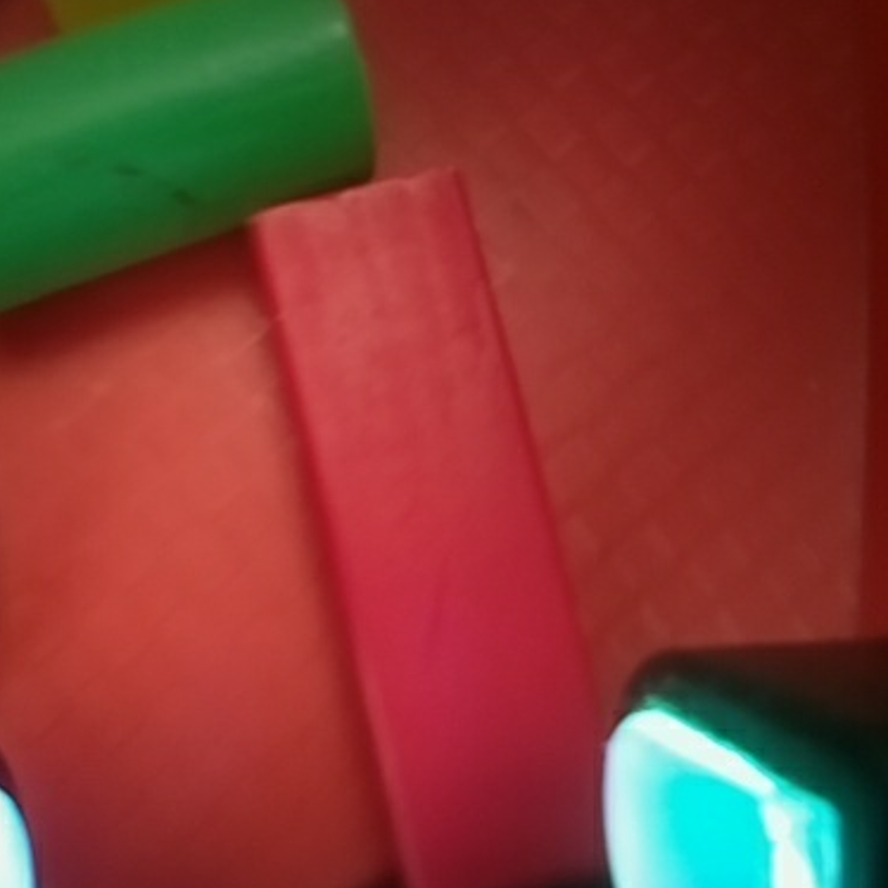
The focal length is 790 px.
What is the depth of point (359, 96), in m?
0.097
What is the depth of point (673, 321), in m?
0.116
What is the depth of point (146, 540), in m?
0.112
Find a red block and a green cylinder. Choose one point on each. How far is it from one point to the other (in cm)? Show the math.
Red block: pixel (426, 578), depth ≈ 9.8 cm
Green cylinder: pixel (119, 138), depth ≈ 9.4 cm
Difference in the image plane ≈ 6.6 cm
Depth difference = 9.8 - 9.4 = 0.4 cm
Total distance = sqrt(difference in the image plane^2 + depth difference^2) = sqrt(6.6^2 + 0.4^2) = 6.6 cm
